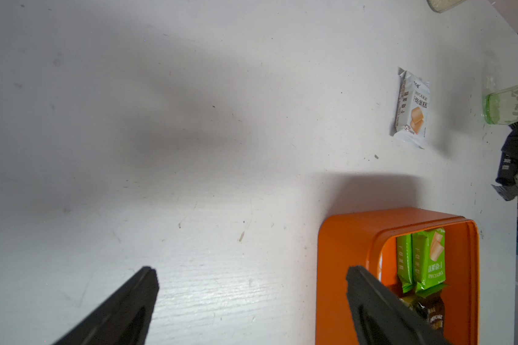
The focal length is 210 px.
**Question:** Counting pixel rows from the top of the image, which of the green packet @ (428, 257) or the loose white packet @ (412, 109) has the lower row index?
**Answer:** the loose white packet

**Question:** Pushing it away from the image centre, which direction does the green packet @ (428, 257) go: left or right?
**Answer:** right

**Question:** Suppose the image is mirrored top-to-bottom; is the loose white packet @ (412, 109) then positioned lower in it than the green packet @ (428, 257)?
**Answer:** yes

